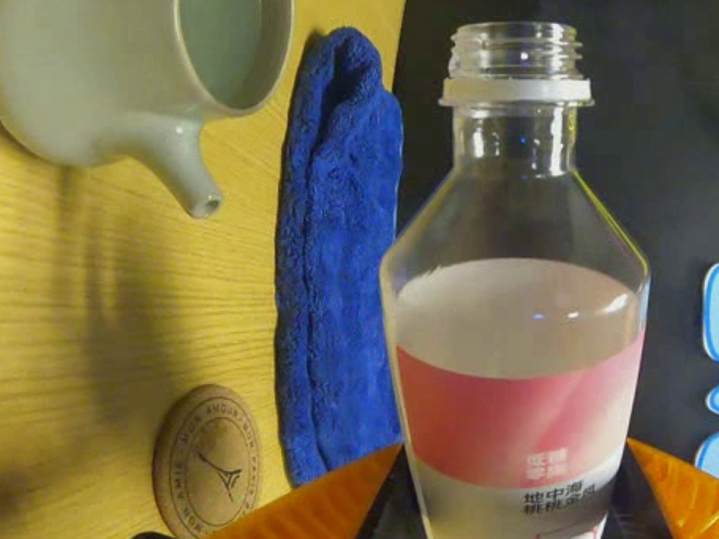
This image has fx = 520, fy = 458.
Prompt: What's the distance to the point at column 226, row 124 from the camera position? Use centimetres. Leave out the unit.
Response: 23.7

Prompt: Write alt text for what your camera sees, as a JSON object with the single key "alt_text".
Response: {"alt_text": "An open clear bottle with a pink and white label between orange gripper fingers, near a folded blue cloth, a pale green spouted pot and a brown coaster on a wooden surface."}

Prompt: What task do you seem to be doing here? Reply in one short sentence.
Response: I seem to be holding or moving an open drink bottle with my gripper.

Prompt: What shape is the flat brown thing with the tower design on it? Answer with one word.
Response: Round

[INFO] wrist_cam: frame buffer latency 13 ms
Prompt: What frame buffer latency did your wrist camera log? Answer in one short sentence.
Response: The logged frame buffer latency was 13 ms.

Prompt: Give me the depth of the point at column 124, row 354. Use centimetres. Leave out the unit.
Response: 16.7

